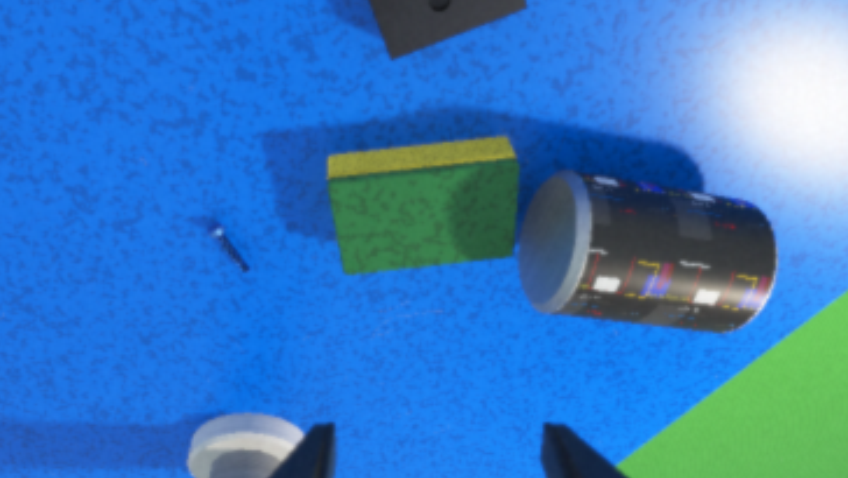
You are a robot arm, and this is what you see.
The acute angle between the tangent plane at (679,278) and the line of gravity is 69°.
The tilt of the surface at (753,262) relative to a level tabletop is 42°.
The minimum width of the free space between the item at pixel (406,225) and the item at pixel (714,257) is 0.008 m.
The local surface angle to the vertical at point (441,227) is 90°.
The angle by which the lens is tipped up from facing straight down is 39°.
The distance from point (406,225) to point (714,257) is 0.149 m.
